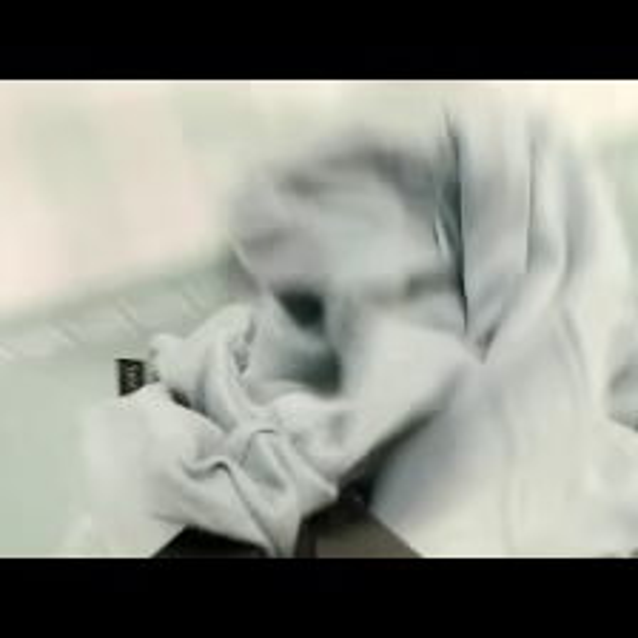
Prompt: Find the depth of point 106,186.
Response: About 34.0 cm.

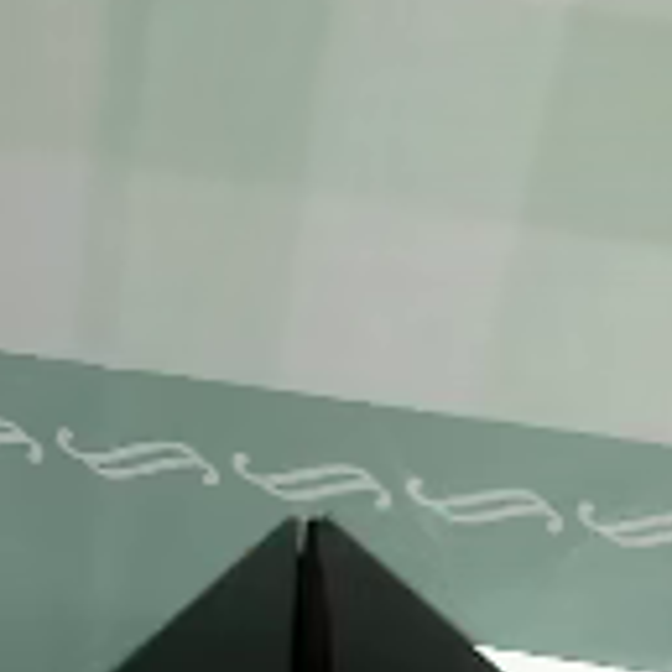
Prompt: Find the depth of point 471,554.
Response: About 26.4 cm.

